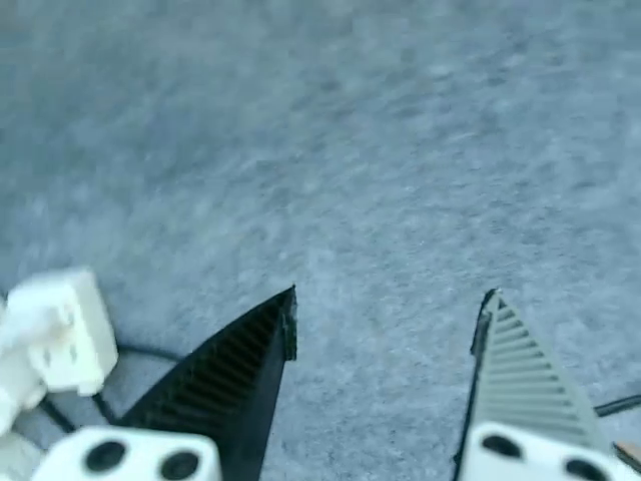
Question: Of the point at x=122, y=165 and the point at x=383, y=368, which has the smaller depth?
Answer: Of the two, the point at x=122, y=165 and the point at x=383, y=368, the one nearest the camera is the point at x=122, y=165.

Question: Is the point at x=527, y=412 in excess of 8.1 in from the lens?
Answer: No

Question: Distance from the point at x=65, y=418 to the point at x=278, y=126?
Answer: The point at x=65, y=418 lies at a distance from the point at x=278, y=126 of about 8 in.

Question: Range to the point at x=278, y=126?
Answer: The z-distance from the camera to the point at x=278, y=126 is 7 in.

Question: Quick one: depth of the point at x=266, y=28?
Answer: Measured from the camera, the point at x=266, y=28 is 6 in away.

Question: Which has more distance from the camera: the point at x=569, y=223 or the point at x=65, y=418?
Answer: Comparing how far the point at x=65, y=418 and the point at x=569, y=223 are from the camera, the farther is the point at x=65, y=418.

